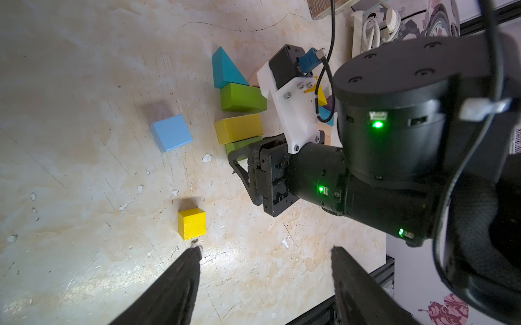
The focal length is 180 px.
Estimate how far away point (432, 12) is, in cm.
37.9
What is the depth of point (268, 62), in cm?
17.8
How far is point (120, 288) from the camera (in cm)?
18.5
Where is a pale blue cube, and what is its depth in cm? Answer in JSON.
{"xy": [171, 132], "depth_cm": 19.0}
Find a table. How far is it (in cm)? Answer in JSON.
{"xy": [84, 84], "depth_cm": 17.1}
